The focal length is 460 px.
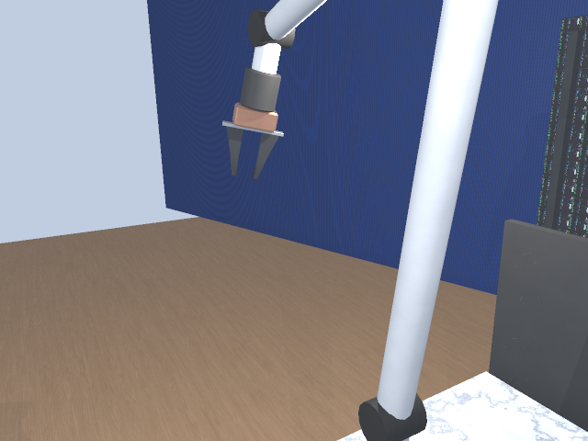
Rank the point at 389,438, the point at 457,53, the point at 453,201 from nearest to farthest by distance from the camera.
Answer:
1. the point at 457,53
2. the point at 453,201
3. the point at 389,438

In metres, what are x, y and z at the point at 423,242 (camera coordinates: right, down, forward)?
(0.128, 0.022, 0.446)

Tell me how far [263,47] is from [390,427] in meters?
0.624

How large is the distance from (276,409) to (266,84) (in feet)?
4.358

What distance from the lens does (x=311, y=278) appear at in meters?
2.968

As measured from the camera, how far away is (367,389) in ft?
6.004

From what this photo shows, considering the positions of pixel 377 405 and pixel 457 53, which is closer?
pixel 457 53

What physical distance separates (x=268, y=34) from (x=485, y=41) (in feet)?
1.565

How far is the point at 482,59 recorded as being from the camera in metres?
0.381

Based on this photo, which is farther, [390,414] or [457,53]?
[390,414]

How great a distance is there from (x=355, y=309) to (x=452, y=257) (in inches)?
29.55

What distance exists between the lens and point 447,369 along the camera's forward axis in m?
1.934

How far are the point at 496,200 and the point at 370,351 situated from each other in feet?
3.810

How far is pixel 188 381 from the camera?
6.338ft

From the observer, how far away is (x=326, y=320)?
2.412 meters

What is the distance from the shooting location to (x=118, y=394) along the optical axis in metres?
1.869

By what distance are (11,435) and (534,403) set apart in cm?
172.1

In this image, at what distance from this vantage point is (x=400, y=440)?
1.771 feet

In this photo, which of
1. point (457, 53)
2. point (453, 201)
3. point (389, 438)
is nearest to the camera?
point (457, 53)

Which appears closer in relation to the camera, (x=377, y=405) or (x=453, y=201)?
(x=453, y=201)

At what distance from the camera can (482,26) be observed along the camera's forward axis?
36.7 cm

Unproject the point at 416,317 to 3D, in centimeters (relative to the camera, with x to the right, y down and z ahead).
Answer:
(13.0, 10.3, 47.8)

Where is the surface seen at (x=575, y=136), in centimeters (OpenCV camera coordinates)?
(133.8, -40.0, 208.1)
